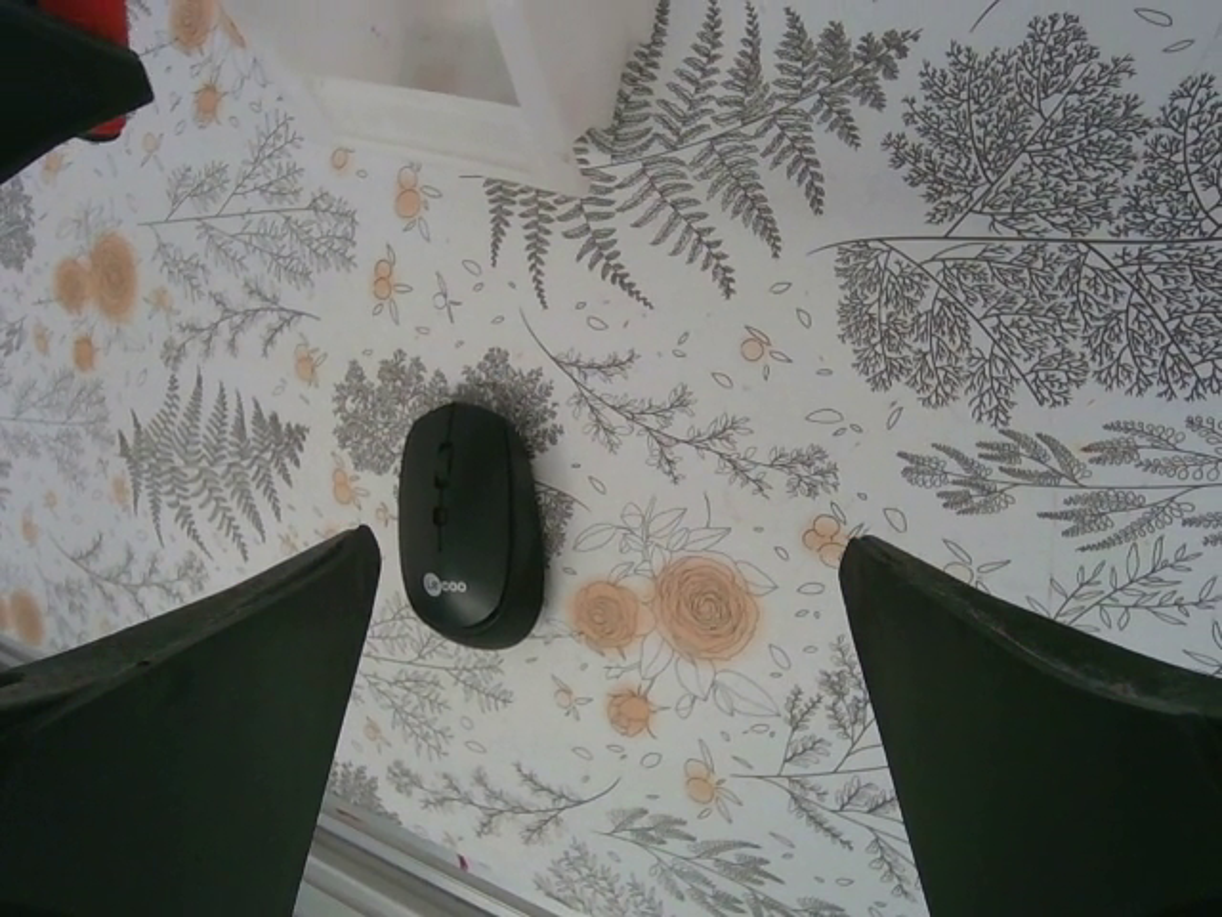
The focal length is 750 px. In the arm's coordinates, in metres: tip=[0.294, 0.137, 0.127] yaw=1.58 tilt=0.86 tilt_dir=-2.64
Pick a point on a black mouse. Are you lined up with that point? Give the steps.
Black mouse: at (468, 511)
Where the gripper would land, going straight down: (777, 474)
Offset right in the picture ≈ -0.107 m
Offset up in the picture ≈ -0.018 m
Picture right, in the arm's axes = (cos(yaw), sin(yaw)) = (cos(1.58), sin(1.58)) = (-0.009, 1.000)
Picture up, in the arm's axes = (-sin(yaw), cos(yaw)) = (-1.000, -0.009)
Move = offset right · picture right + offset up · picture up = -0.107 · (-0.009, 1.000) + (-0.018) · (-1.000, -0.009) = (0.019, -0.107) m
Goal = tip + move = (0.294, 0.137) + (0.019, -0.107) = (0.313, 0.030) m
Length of the move = √(0.019² + (-0.107)²) = 0.109 m
Lined up (within 0.02 m)? 0.109 ≥ 0.02, so no
